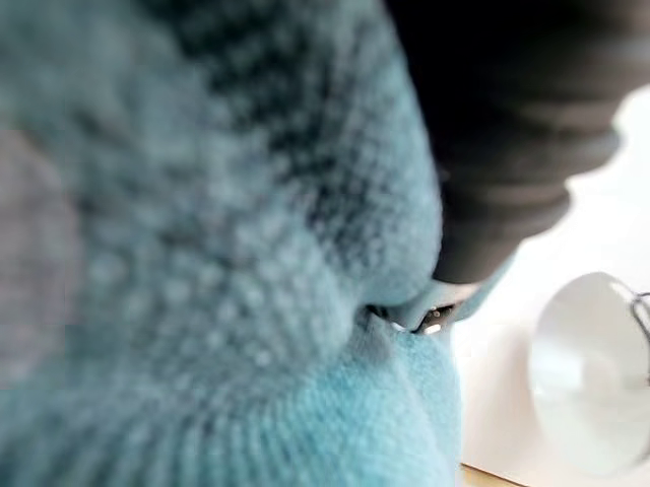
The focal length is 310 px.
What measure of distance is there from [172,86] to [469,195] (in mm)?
57

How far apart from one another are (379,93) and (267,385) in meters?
0.055

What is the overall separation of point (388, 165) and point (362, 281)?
26 millimetres

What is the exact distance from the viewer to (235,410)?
0.180 ft

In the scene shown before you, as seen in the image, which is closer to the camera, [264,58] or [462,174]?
[264,58]

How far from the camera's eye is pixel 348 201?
0.057m

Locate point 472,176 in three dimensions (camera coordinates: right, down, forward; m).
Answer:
(0.028, -0.015, 0.063)

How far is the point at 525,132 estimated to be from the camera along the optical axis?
5.7 centimetres

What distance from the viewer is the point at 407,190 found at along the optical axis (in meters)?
0.061

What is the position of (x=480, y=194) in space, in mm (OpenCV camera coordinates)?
(31, -12, 65)

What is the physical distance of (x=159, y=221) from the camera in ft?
0.142

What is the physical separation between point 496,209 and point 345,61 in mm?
44

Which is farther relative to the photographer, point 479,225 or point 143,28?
point 479,225

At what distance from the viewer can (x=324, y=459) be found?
2.35 inches

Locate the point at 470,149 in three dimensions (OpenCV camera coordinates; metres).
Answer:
(0.027, -0.020, 0.060)

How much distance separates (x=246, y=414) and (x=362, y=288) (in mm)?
34

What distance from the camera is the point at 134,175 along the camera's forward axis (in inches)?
1.64

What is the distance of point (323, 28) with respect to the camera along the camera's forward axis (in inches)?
1.62

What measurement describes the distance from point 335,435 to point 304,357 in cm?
1.8

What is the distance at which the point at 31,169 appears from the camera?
0.038m
